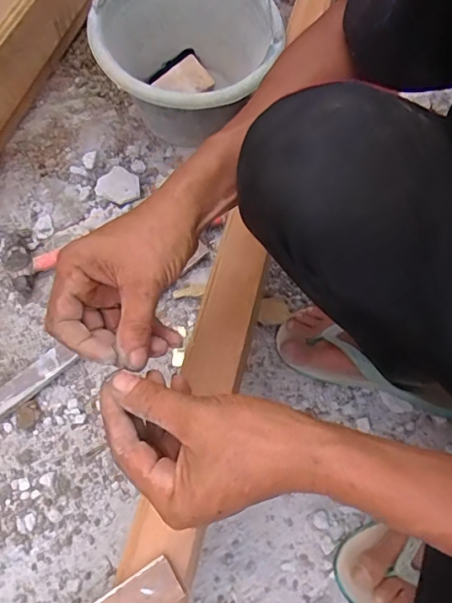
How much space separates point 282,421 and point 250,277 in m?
0.237

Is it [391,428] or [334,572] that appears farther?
[391,428]

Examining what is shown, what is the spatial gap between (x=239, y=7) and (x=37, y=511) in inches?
28.62

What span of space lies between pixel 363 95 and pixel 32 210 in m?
0.566

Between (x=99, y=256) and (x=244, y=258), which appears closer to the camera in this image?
(x=99, y=256)

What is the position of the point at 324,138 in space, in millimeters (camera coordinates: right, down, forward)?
(57, -94, 274)

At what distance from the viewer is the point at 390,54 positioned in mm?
342

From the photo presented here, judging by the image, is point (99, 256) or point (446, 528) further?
point (99, 256)

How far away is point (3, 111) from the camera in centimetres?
72.6

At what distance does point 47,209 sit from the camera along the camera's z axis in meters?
0.712

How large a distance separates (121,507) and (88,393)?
14.4 centimetres

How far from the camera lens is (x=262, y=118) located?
31.7 centimetres

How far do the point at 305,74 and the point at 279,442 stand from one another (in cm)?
28.7

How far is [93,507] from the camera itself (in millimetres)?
566

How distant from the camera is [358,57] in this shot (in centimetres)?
36.8

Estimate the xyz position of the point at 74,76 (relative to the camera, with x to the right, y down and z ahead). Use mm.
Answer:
(-263, -391, 833)

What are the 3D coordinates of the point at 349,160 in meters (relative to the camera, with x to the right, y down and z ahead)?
(0.071, -0.081, 0.274)

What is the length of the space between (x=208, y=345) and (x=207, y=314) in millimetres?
34

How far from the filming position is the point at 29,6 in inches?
28.28

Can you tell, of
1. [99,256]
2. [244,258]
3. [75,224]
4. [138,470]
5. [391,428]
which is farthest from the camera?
[75,224]

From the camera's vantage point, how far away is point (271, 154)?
29.0cm

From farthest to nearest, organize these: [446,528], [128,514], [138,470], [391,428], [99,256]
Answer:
1. [391,428]
2. [128,514]
3. [99,256]
4. [138,470]
5. [446,528]

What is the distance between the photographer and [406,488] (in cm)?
25.9
